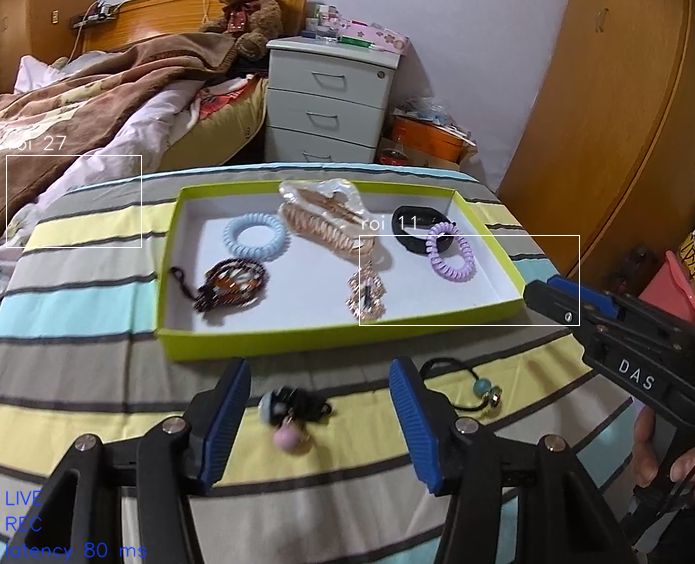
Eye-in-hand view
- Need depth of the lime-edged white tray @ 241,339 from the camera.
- Around 16.4 cm
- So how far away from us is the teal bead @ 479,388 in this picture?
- Around 19.7 cm
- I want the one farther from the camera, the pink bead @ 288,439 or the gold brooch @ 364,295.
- The gold brooch
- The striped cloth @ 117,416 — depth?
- Around 13.7 cm
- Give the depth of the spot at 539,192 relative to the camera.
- Around 94.2 cm
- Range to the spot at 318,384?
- Around 18.5 cm
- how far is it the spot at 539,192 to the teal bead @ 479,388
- Around 102.9 cm
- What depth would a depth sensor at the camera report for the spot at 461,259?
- Around 29.5 cm
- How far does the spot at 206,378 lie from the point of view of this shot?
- Around 17.1 cm
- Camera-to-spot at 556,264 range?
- Around 76.5 cm
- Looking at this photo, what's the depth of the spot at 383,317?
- Around 22.8 cm
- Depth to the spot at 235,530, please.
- Around 11.7 cm
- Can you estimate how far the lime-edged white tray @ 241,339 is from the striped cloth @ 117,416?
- Around 9.4 cm
